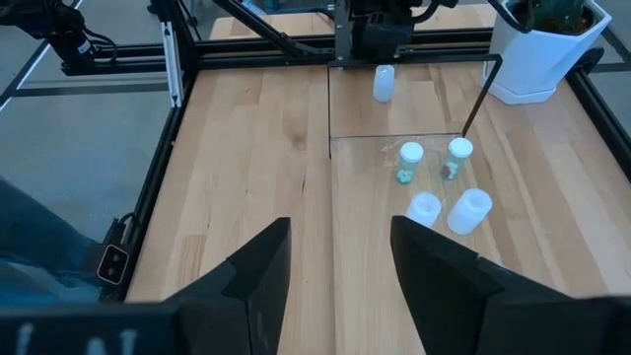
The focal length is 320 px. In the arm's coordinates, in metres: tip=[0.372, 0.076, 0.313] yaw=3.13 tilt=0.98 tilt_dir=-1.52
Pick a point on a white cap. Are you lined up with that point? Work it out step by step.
White cap: at (410, 152)
Spot straight below the gripper: (349, 352)
Error right in the image ≈ 0.087 m
Error up in the image ≈ 0.203 m
Image right, in the arm's axes = (cos(yaw), sin(yaw)) = (cos(3.13), sin(3.13)) = (-1.000, 0.012)
Image up, in the arm's axes = (-sin(yaw), cos(yaw)) = (-0.012, -1.000)
Move = error right × image right + error up × image up = 0.087 × (-1.000, 0.012) + 0.203 × (-0.012, -1.000) = (-0.089, -0.202) m
Goal = tip + move = (0.372, 0.076) + (-0.089, -0.202) = (0.283, -0.126) m
Length of the move = √((-0.089)² + (-0.202)²) = 0.221 m
Lined up (within 0.02 m)? 0.221 ≥ 0.02, so no
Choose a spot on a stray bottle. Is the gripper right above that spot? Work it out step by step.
Stray bottle: at (460, 146)
Spot straight below the gripper: (349, 352)
Error right in the image ≈ 0.149 m
Error up in the image ≈ 0.209 m
Image right, in the arm's axes = (cos(yaw), sin(yaw)) = (cos(3.13), sin(3.13)) = (-1.000, 0.012)
Image up, in the arm's axes = (-sin(yaw), cos(yaw)) = (-0.012, -1.000)
Move = error right × image right + error up × image up = 0.149 × (-1.000, 0.012) + 0.209 × (-0.012, -1.000) = (-0.152, -0.207) m
Goal = tip + move = (0.372, 0.076) + (-0.152, -0.207) = (0.220, -0.131) m
Length of the move = √((-0.152)² + (-0.207)²) = 0.257 m
Lined up (within 0.02 m)? 0.257 ≥ 0.02, so no
